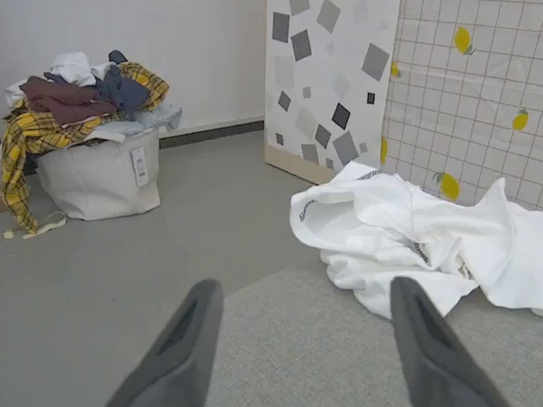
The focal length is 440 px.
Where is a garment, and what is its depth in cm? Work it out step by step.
Pixel: (65, 100)
Edges: (26, 96), (109, 113)
Apparent size = sqrt((109 - 26)^2 + (113 - 96)^2) = 85 px
True size: about 21.1 cm
Distance from the camera = focal length * true size / apparent size = 440 * 21.1 / 85 = 109.2 cm
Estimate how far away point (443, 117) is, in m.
1.127
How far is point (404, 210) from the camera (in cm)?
41.6
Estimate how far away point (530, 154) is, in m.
1.000
